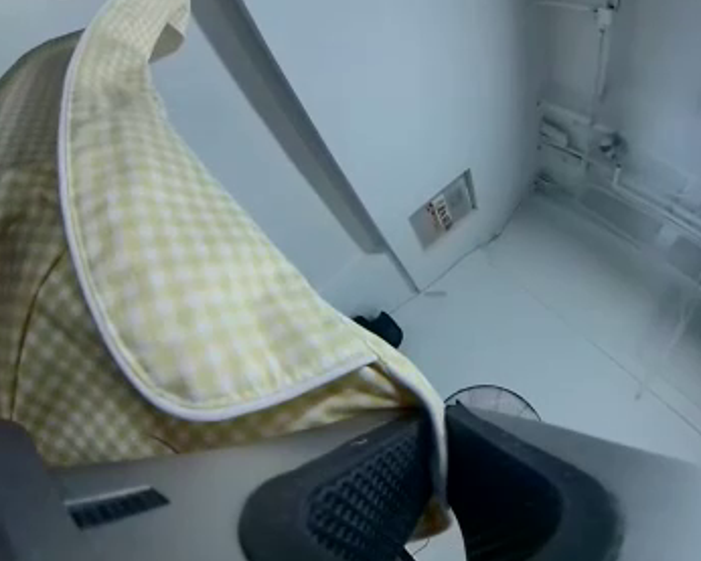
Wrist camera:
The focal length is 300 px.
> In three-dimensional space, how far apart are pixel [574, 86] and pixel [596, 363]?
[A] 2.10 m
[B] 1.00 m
[A]
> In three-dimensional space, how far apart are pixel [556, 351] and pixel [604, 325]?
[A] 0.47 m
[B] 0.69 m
[A]
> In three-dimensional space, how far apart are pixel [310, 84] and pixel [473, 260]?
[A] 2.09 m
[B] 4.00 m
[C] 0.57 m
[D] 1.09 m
[A]
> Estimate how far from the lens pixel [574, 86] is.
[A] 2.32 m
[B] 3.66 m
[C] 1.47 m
[C]
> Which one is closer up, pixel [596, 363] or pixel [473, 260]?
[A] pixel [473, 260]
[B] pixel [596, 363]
[B]
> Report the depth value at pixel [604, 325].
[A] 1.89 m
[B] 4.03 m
[A]
